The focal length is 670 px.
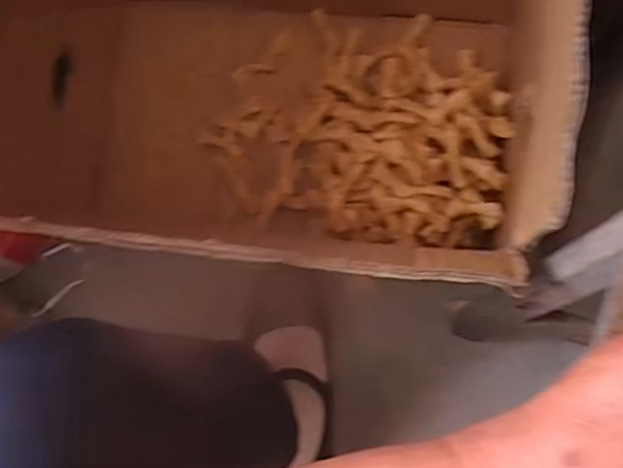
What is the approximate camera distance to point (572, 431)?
0.675 ft

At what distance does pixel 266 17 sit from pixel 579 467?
629mm

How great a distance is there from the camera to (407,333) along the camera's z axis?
63.9 centimetres

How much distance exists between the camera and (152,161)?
0.697m

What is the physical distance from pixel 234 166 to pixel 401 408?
300 mm

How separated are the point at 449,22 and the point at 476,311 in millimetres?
297

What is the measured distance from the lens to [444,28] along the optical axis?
0.702 metres

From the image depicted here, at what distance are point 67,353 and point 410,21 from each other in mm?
509

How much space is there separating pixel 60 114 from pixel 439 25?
393mm

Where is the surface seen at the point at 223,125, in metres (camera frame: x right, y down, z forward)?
(-0.093, -0.114, 0.714)

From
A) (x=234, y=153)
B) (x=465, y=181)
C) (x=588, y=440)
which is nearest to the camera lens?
(x=588, y=440)

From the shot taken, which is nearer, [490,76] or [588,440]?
[588,440]

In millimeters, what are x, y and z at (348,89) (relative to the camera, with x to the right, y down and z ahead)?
(38, -148, 700)

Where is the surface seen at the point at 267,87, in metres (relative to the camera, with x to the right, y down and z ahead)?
(-0.047, -0.155, 0.724)

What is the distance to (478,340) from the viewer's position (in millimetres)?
657

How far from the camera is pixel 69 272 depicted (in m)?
0.741

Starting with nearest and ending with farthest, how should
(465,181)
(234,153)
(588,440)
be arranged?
(588,440), (465,181), (234,153)

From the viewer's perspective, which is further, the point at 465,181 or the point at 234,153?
the point at 234,153

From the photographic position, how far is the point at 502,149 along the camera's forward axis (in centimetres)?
66.0

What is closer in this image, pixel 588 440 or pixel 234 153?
pixel 588 440

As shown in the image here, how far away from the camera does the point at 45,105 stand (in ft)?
2.123

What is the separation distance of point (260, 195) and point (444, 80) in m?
0.221

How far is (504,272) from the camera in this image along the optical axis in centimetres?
43.2
